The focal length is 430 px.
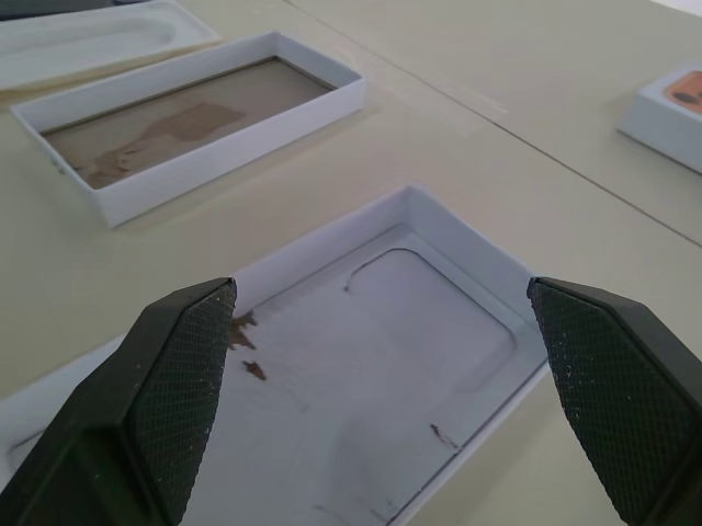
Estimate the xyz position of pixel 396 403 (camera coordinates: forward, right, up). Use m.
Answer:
(0.157, 0.019, -0.051)

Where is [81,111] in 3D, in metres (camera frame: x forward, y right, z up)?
(0.265, -0.163, 0.094)

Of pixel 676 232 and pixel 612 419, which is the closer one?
pixel 612 419

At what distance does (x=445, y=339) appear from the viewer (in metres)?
0.176

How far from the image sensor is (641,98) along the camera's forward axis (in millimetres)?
274

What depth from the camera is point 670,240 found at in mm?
225

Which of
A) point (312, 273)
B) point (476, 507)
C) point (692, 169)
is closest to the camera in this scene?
point (476, 507)

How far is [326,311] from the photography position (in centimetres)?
18.2

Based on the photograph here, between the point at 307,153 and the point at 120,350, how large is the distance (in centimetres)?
20.4

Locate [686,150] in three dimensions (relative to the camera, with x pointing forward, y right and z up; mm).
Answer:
(262, 209, 69)

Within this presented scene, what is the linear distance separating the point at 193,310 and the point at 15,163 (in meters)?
0.227

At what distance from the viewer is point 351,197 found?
23.1 cm

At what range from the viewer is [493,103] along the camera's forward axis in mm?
308

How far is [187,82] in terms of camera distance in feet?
0.993

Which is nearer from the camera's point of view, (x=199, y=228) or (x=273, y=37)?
(x=199, y=228)

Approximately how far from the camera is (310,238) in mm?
196

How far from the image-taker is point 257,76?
1.035ft

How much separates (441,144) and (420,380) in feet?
0.535

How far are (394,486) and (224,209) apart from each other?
0.489 ft

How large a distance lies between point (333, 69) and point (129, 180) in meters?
0.168

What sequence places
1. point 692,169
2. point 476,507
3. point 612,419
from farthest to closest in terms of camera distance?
point 692,169, point 476,507, point 612,419

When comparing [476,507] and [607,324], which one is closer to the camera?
[607,324]
